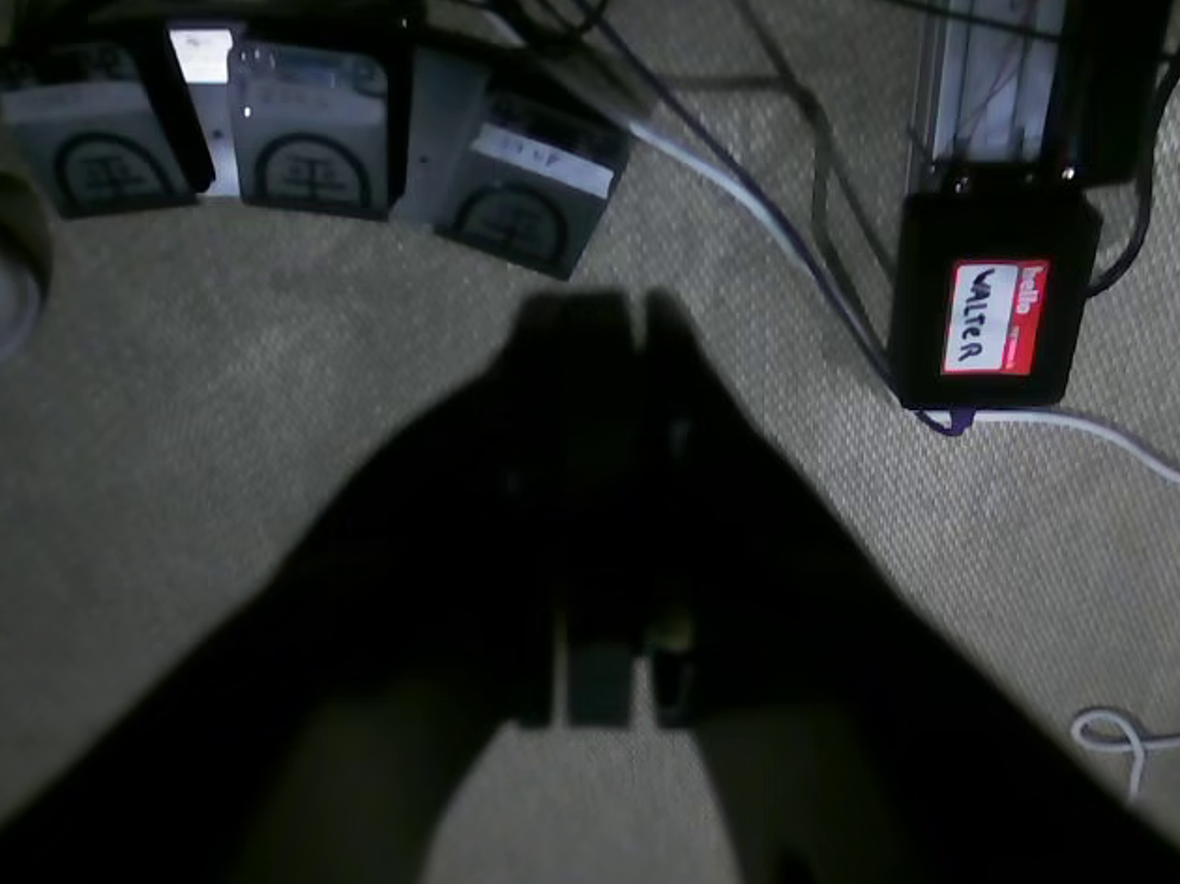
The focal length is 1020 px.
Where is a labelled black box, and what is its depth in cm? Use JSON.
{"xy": [993, 309], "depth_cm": 58.7}
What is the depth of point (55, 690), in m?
0.904
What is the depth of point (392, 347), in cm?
68.8
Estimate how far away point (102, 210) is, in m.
0.620
